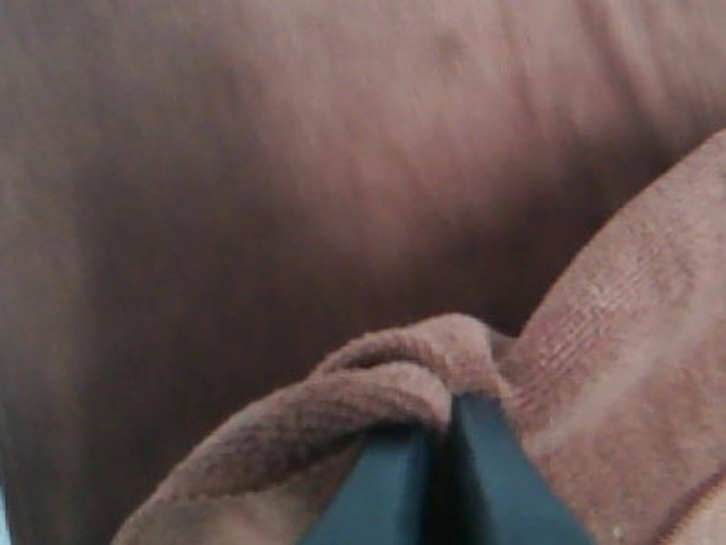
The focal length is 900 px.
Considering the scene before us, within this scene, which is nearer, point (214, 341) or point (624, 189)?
point (214, 341)

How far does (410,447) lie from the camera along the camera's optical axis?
10.2 cm

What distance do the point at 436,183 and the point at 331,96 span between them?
0.04 m

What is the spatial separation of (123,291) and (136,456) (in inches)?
1.59

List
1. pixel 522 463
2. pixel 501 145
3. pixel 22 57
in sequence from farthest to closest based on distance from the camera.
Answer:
pixel 501 145
pixel 22 57
pixel 522 463

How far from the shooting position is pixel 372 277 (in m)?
0.25

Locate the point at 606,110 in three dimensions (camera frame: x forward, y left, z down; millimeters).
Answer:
(277, -76, -51)

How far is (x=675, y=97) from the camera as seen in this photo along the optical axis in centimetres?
28.5

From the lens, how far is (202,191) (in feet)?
0.79

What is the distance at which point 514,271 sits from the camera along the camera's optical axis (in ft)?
0.86

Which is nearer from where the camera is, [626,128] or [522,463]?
[522,463]

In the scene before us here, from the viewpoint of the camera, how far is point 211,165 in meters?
0.24

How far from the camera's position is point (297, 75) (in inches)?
9.90

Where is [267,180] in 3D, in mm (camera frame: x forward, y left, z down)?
(245, 26, -25)

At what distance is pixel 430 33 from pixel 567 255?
0.255 feet

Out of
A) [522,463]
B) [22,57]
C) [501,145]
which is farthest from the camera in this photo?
[501,145]

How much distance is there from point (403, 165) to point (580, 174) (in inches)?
2.25

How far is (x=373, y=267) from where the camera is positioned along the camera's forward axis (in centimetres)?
25.0

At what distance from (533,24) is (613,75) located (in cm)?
3.1

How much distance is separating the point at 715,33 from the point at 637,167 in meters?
0.06

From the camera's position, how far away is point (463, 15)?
26.7 cm

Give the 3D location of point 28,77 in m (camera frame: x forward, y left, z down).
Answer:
(0.232, 0.083, -0.049)
